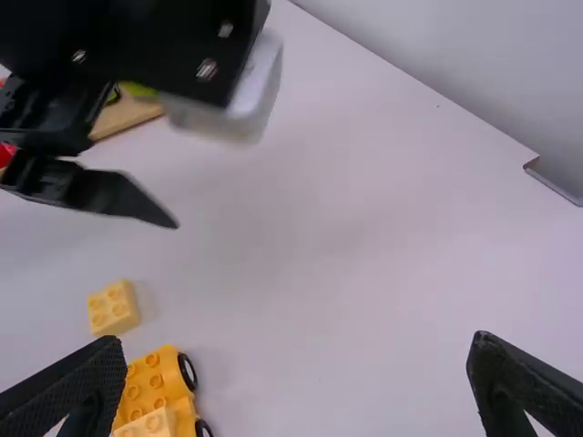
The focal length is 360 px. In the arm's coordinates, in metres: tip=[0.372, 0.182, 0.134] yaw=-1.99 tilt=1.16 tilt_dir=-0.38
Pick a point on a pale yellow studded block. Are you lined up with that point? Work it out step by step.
Pale yellow studded block: pixel (112, 307)
Going straight down, the gripper lands: below the picture
Offset right in the picture ≈ -0.162 m
Offset up in the picture ≈ 0.098 m
Picture right, in the arm's axes = (cos(yaw), sin(yaw)) = (cos(-1.99), sin(-1.99)) = (-0.407, -0.913)
Picture up, in the arm's axes = (-sin(yaw), cos(yaw)) = (0.913, -0.407)
Move = offset right × picture right + offset up × picture up = -0.162 × (-0.407, -0.913) + 0.098 × (0.913, -0.407) = (0.155, 0.108) m
Target = tip + move = (0.372, 0.182) + (0.155, 0.108) = (0.527, 0.290) m
Length of the move = √(0.155² + 0.108²) = 0.189 m
Lined up (within 0.02 m)? 0.189 ≥ 0.02, so no
